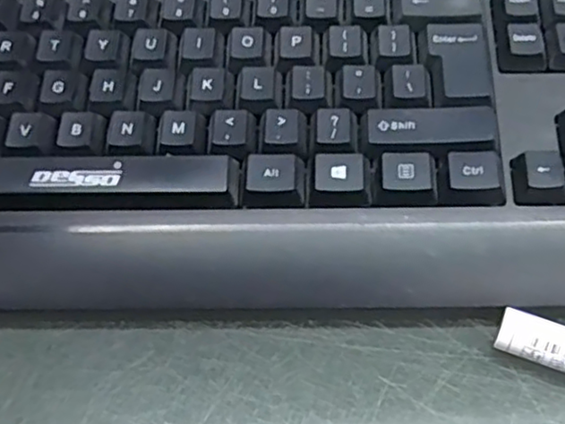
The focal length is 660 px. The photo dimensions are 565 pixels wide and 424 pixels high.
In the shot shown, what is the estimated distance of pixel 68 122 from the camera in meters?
0.26

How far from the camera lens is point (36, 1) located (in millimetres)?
285

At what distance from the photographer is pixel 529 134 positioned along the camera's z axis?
9.66 inches

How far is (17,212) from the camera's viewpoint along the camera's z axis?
251mm

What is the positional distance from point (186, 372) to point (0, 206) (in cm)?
9.2

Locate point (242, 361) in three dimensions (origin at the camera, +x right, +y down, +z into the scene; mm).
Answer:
(-14, 54, 236)

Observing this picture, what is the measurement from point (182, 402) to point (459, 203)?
12.0cm

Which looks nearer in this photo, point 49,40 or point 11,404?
point 11,404

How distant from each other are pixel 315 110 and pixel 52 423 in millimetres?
145

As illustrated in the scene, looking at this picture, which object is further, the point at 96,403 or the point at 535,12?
the point at 535,12

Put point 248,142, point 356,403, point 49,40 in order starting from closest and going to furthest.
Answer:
1. point 356,403
2. point 248,142
3. point 49,40

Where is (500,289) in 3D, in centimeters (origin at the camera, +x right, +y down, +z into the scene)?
(7.8, 2.7, 23.0)

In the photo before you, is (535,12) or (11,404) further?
(535,12)

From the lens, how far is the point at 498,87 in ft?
0.83

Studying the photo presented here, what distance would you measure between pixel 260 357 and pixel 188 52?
0.12 metres

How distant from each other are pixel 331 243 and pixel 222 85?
75mm

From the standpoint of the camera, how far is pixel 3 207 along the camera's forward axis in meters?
0.25

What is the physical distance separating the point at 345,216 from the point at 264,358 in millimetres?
58

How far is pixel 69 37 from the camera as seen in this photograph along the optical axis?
27.7 centimetres

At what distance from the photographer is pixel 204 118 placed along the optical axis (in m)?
0.25

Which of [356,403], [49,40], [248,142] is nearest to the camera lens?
[356,403]

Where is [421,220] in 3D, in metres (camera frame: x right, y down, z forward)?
(0.050, 0.003, 0.236)

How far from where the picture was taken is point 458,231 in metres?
0.23
